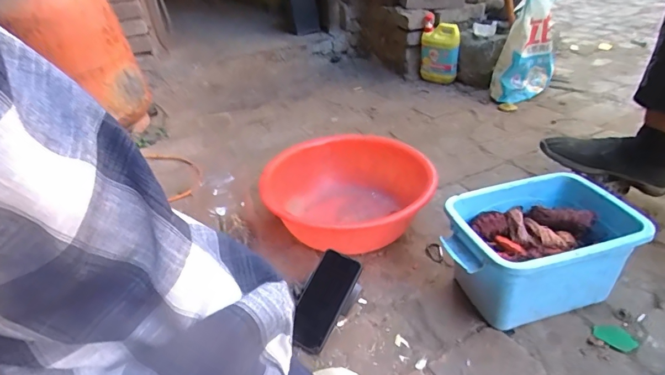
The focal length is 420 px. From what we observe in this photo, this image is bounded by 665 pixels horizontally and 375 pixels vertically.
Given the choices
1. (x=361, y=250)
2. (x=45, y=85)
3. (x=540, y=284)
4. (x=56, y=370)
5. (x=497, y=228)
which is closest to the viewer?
(x=45, y=85)

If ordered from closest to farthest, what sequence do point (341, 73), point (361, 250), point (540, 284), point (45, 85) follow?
point (45, 85), point (540, 284), point (361, 250), point (341, 73)

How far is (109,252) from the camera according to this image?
271mm

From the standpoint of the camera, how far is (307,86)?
1610 mm

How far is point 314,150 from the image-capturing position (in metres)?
0.973

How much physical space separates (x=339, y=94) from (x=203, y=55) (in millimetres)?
687

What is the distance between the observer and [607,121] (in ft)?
4.017

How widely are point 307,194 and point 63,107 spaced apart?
69.9 cm

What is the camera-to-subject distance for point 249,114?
152.2 cm

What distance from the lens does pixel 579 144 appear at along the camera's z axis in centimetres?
86.5

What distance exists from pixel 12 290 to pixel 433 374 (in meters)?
0.542

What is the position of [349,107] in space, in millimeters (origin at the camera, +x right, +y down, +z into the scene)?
(61, -283, 1489)

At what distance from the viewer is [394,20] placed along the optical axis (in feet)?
5.230

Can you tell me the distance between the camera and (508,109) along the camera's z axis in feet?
4.436

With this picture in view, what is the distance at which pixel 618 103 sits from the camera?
1.327 metres

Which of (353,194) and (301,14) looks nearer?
(353,194)

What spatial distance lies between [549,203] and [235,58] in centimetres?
149.7

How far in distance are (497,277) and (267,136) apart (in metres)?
0.908

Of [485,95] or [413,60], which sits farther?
[413,60]

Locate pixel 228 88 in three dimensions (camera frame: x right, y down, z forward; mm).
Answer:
(-427, -404, 1733)

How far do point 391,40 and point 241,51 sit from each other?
69.8 centimetres

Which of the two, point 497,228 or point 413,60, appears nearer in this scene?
point 497,228

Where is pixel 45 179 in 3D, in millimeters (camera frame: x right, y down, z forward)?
(-155, -4, 228)
